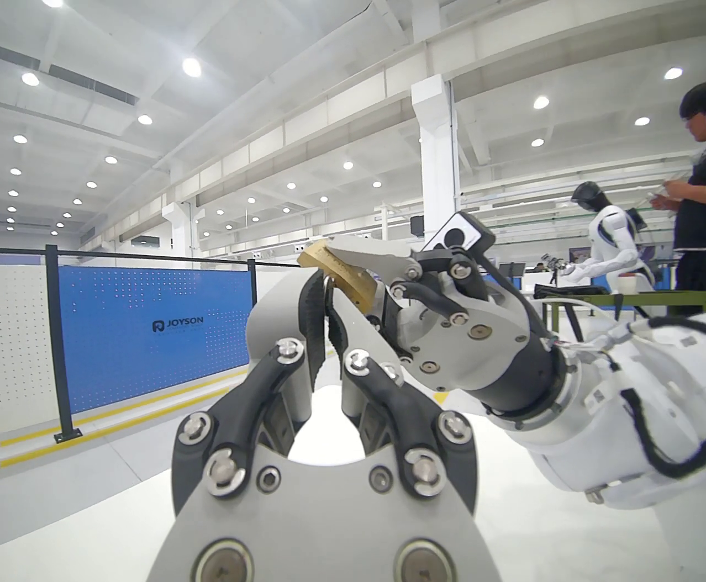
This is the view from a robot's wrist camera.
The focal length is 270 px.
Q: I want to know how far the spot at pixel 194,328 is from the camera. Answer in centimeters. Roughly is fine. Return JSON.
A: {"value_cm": 205}
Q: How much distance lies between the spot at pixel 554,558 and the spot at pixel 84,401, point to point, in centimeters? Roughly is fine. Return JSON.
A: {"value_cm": 225}
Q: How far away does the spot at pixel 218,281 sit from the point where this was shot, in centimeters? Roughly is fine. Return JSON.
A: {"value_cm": 226}
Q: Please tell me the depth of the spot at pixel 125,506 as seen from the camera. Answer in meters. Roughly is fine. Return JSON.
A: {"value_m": 0.29}
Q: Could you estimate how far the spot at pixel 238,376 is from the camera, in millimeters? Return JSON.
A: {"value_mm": 2409}
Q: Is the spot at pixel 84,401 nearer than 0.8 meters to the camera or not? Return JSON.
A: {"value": false}
